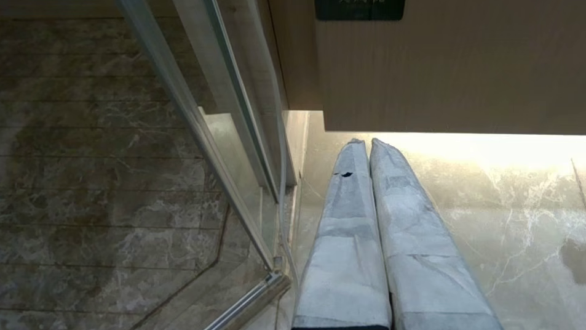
**Determine whether the glossy tiled floor seen at <553, 222> is located at a distance greater than 1000 mm from the camera.**
no

**What is the depth value of the spot at <222, 163> (mm)? No need to be exact.**
That's 396 mm.

**What's the camera depth reading for the spot at <62, 188> (mm)? No need to be exact.**
789 mm or so.

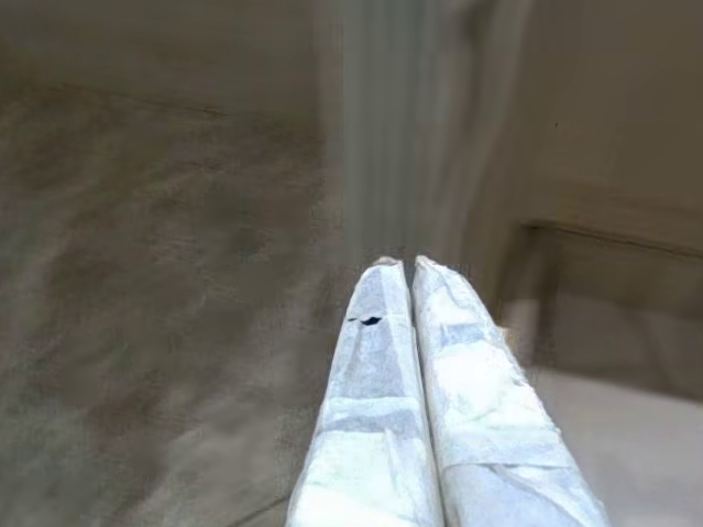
**Determine whether the spot at <648, 152> is located at a distance greater than 300 mm from the camera.**
yes

**What is the depth value of the spot at <213, 13> (mm)? No need to be exact.**
That's 1118 mm.

**What's the camera depth reading for the spot at <109, 464> (mm)? No need to be exact.**
902 mm or so.

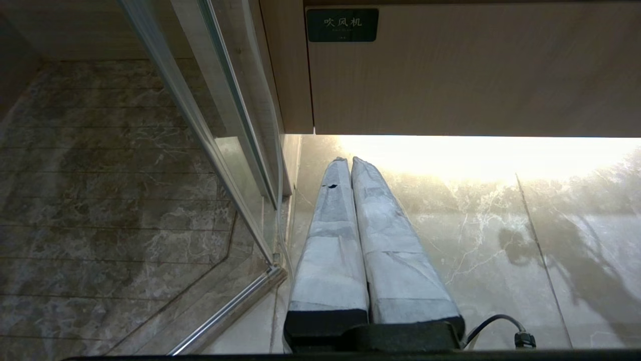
**Determine whether the label seen at <342, 25> is located at a distance greater than 220 mm from the camera.**
yes

**What is the depth value of the spot at <73, 43> (mm)? No need to be exact.**
That's 954 mm.

**What's the camera depth reading for the spot at <534, 211> (mm)? No need to be exact.**
708 mm or so.

